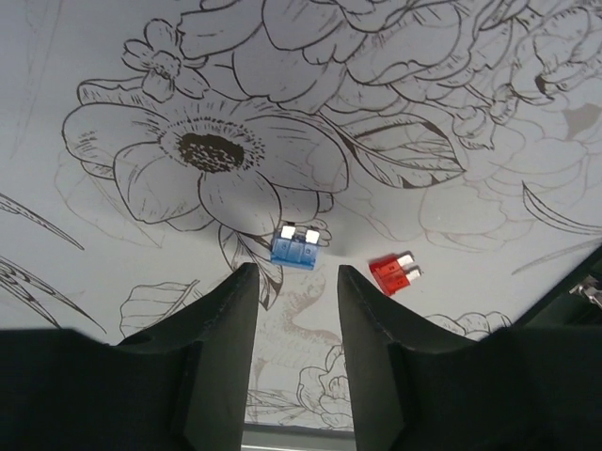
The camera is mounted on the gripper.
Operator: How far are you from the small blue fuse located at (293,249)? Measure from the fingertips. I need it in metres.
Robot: 0.011 metres
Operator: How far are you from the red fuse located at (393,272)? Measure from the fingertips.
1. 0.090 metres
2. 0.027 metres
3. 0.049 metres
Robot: 3. 0.049 metres
